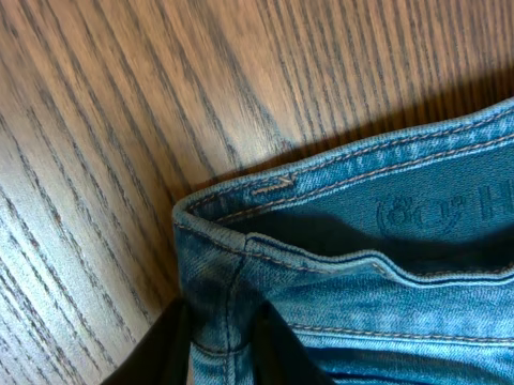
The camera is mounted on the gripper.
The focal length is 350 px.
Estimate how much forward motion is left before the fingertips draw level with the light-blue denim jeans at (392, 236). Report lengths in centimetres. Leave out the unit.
1.2

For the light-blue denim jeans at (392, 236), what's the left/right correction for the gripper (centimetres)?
right by 4.8

